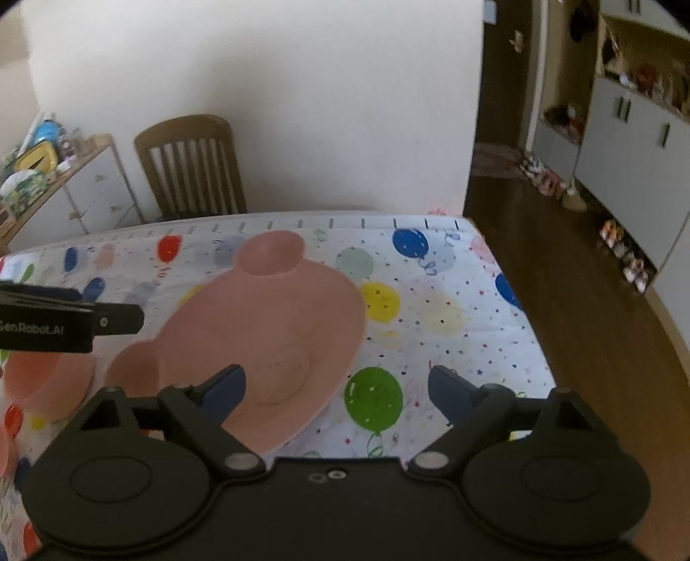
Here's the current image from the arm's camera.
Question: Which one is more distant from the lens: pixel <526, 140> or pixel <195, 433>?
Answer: Pixel <526, 140>

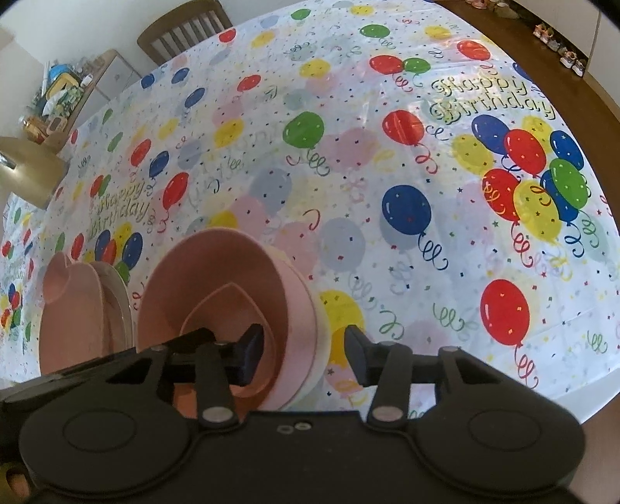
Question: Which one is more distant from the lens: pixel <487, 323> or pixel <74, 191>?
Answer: Pixel <74, 191>

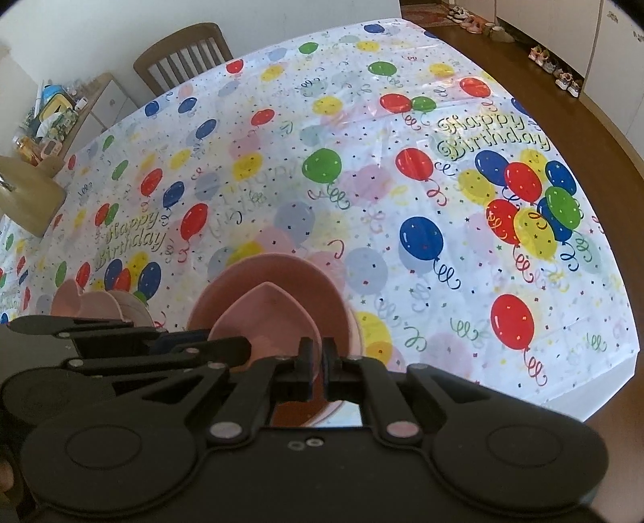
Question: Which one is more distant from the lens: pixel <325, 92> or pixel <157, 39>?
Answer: Pixel <157, 39>

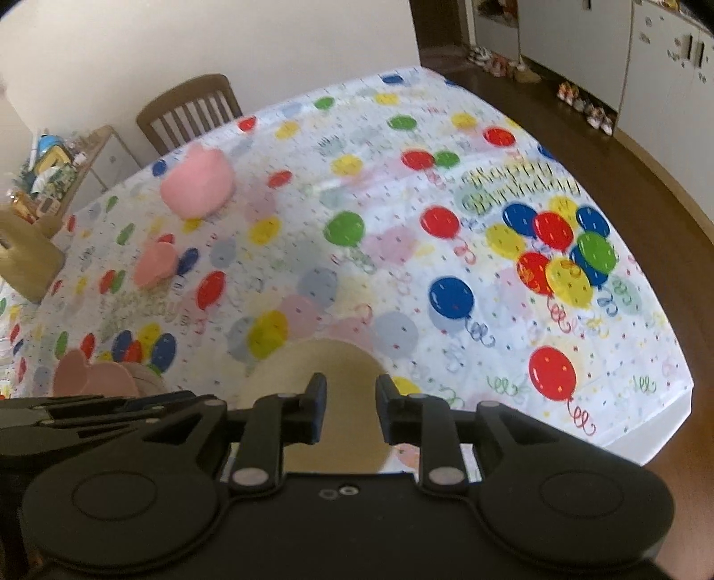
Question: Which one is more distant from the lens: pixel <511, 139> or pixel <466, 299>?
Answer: Pixel <511, 139>

